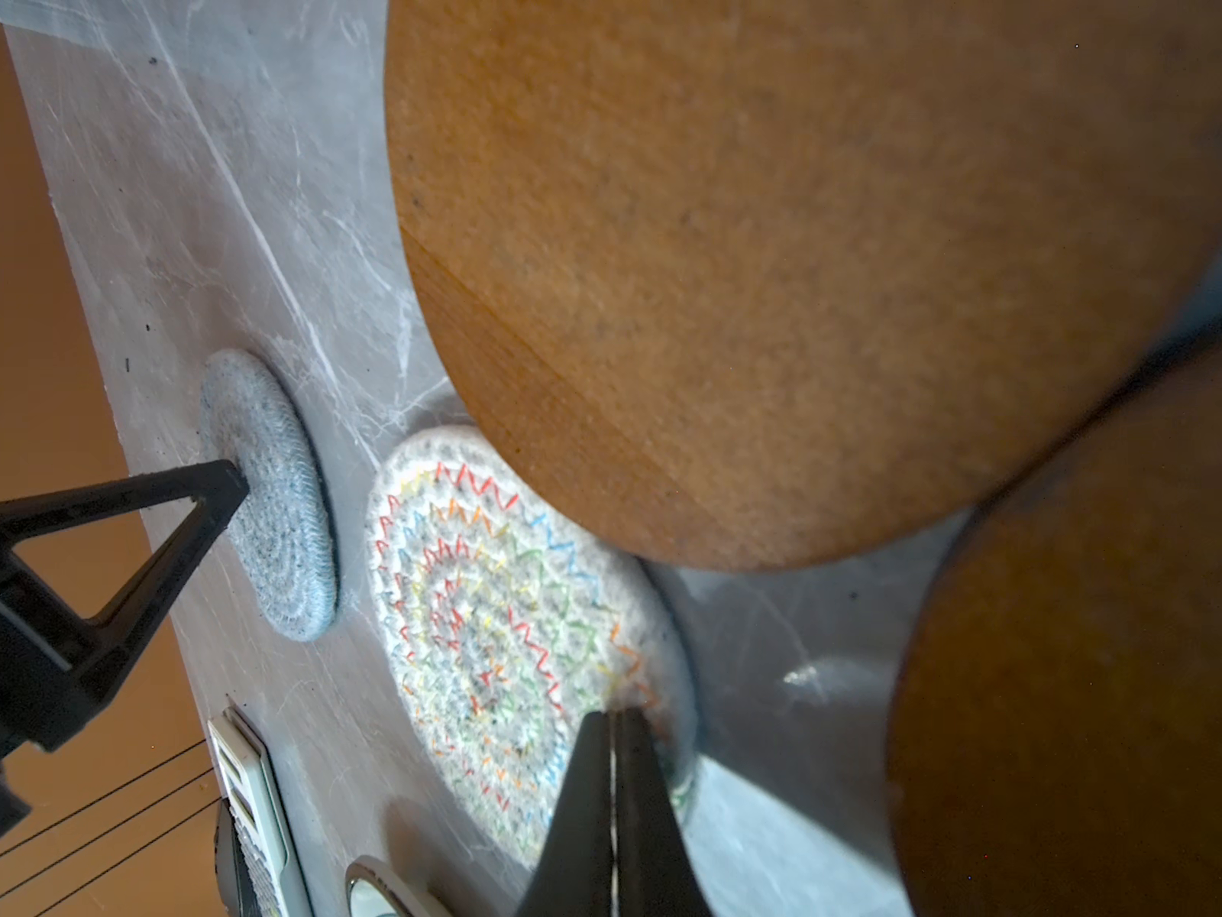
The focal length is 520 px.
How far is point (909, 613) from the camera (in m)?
0.065
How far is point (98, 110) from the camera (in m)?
0.243
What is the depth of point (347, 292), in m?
0.136
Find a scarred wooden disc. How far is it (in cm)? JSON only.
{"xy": [800, 250], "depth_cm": 5.4}
